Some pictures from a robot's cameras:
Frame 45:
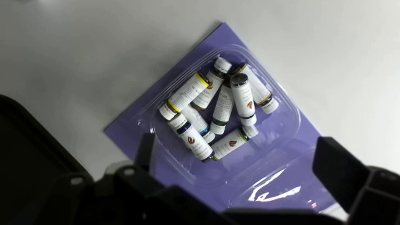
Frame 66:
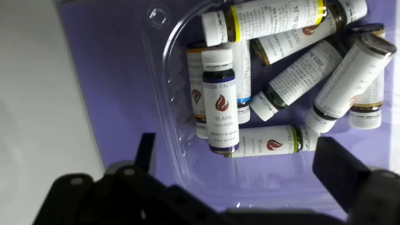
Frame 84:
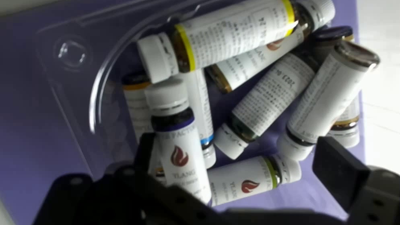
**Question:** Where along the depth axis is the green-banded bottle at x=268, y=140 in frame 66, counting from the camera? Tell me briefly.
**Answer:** 24.5 cm from the camera.

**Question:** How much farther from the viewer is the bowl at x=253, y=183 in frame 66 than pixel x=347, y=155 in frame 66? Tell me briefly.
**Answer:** Estimated 14.3 cm.

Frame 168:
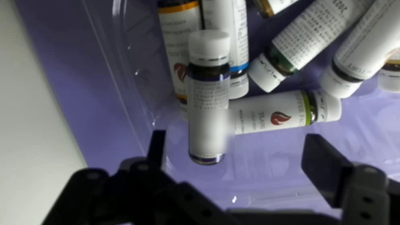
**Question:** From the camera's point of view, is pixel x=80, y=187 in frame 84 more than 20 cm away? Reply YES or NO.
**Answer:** NO

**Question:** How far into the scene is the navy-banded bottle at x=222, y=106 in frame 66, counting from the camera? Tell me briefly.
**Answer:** Maybe 21.3 cm.

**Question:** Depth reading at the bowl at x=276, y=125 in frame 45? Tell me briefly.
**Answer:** Roughly 44.4 cm.

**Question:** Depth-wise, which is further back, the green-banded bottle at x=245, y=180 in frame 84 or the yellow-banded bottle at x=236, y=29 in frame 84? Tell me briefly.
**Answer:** the green-banded bottle

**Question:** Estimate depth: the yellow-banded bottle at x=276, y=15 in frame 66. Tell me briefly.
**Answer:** Somewhere near 18.8 cm.

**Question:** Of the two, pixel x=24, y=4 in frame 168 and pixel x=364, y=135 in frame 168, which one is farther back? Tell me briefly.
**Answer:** Pixel x=364, y=135 in frame 168 is farther.

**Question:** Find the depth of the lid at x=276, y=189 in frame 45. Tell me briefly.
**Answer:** Approximately 48.1 cm.

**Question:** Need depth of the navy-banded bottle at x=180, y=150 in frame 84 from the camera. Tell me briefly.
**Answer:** Approximately 15.5 cm.

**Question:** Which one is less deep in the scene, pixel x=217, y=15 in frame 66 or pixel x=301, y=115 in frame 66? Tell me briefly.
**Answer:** Pixel x=217, y=15 in frame 66 is closer.

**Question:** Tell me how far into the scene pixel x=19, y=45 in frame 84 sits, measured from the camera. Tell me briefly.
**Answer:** About 16.1 cm from the camera.

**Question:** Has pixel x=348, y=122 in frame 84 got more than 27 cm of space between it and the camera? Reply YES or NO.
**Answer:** NO

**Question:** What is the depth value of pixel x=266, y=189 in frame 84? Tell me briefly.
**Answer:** Around 20.1 cm.

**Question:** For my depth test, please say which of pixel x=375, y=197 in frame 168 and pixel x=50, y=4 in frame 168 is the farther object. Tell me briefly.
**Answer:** pixel x=50, y=4 in frame 168

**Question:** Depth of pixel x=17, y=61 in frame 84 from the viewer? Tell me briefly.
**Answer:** That's 16.3 cm.

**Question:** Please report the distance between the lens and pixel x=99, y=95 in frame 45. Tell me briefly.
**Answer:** Close to 45.7 cm.

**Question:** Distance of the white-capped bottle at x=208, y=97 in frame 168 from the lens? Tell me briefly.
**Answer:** It's 16.2 cm away.

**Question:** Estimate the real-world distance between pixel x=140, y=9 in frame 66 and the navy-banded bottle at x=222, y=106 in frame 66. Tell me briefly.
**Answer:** They're about 10.4 cm apart.

